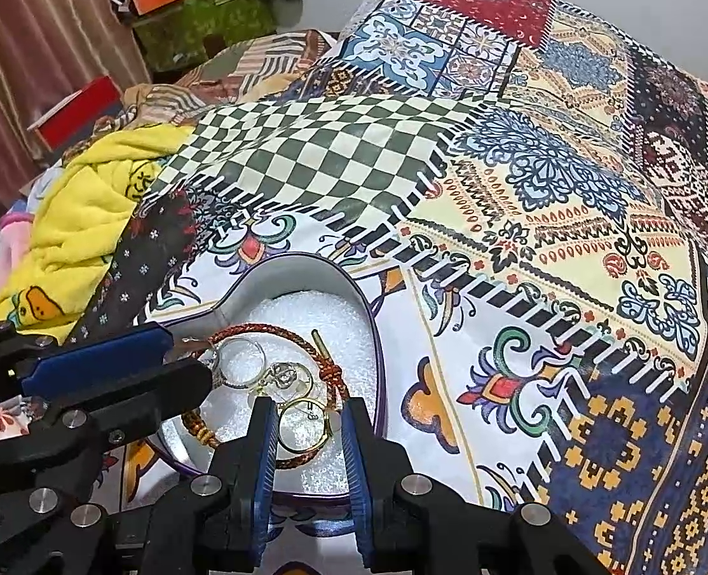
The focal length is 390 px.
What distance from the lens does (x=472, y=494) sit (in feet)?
0.424

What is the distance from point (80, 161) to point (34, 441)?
45.4cm

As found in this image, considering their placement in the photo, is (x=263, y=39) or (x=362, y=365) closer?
(x=362, y=365)

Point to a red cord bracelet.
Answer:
[278, 333]

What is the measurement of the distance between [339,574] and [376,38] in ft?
1.753

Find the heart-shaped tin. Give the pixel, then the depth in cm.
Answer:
(367, 314), 14.9 cm

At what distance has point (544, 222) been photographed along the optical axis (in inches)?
7.15

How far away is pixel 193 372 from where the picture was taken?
0.112 meters

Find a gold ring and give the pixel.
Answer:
(306,425)

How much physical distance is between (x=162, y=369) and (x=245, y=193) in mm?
153

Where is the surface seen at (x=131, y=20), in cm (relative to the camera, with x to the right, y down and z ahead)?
(-85.0, -112.9, 113.6)

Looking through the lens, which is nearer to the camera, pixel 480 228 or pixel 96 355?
pixel 96 355

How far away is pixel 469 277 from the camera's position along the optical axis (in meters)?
0.178

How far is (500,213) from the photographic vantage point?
0.185 metres

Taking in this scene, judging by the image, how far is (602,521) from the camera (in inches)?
4.71

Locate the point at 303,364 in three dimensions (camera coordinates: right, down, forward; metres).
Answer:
(-0.019, 0.029, 0.144)

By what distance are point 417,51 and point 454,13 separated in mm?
117

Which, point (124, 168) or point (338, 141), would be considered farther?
point (124, 168)

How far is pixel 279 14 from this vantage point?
140.6 cm

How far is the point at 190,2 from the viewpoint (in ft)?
3.440
